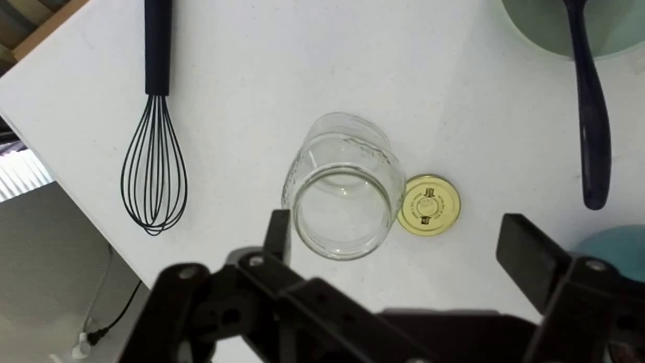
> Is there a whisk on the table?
Yes, there's a whisk on the table.
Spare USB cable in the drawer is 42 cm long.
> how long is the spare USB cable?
The spare USB cable is 42 cm long.
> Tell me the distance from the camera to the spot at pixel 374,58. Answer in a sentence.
The depth is 36.3 cm.
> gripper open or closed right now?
Open, jaws apart
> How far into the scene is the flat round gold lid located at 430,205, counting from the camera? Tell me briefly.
About 38.9 cm.
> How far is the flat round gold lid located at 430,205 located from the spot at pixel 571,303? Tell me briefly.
30.3 cm or so.
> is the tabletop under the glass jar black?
No, it's white
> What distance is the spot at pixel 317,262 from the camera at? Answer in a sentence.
It's about 42.9 cm away.
